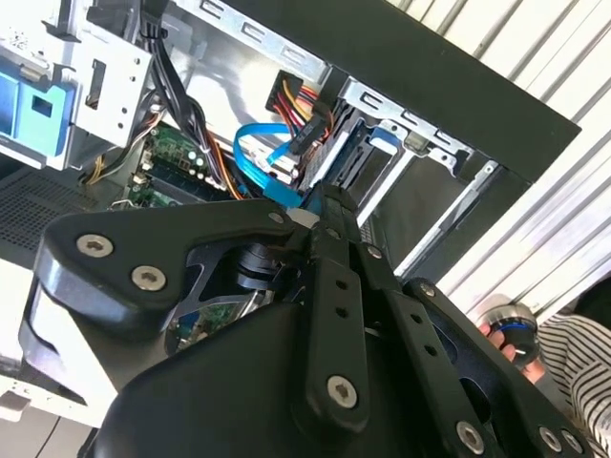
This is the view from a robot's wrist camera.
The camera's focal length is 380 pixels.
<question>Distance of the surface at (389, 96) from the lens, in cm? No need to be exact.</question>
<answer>19 cm from the camera.</answer>
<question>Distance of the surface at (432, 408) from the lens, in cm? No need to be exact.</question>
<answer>7 cm from the camera.</answer>
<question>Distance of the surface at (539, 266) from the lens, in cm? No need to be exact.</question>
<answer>45 cm from the camera.</answer>
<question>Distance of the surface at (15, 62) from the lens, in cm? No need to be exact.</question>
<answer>21 cm from the camera.</answer>
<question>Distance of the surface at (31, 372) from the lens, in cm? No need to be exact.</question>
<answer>37 cm from the camera.</answer>
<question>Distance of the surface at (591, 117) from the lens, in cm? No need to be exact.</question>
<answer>36 cm from the camera.</answer>
